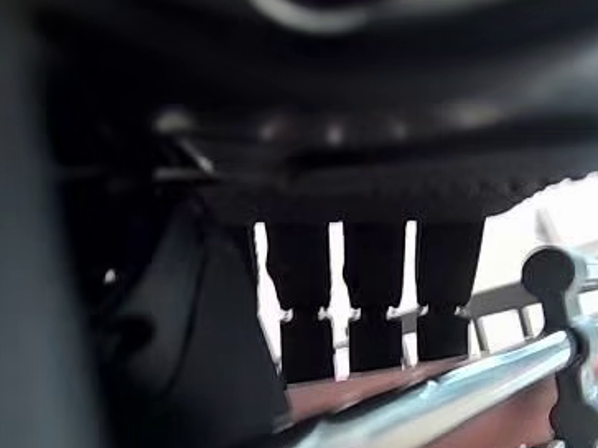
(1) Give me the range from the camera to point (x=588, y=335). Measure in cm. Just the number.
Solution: 10.3
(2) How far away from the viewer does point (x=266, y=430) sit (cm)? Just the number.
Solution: 6.0
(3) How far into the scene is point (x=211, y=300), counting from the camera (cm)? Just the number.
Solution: 6.0
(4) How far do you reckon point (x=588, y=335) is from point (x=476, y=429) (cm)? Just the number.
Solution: 3.3
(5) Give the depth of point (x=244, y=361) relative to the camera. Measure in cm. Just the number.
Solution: 6.2
